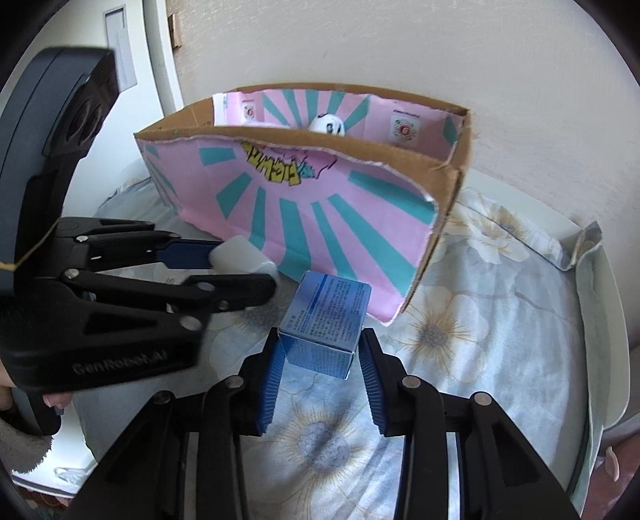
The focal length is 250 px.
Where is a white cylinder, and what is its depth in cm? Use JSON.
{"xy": [240, 254], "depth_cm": 13.2}
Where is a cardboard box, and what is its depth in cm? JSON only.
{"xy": [400, 154], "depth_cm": 7.7}
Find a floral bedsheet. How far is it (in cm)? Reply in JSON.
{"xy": [480, 320], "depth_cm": 13.6}
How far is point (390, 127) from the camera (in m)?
0.204
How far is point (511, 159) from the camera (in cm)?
16.8
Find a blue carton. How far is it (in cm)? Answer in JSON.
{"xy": [324, 328], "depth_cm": 10.5}
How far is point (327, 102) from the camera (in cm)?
22.2
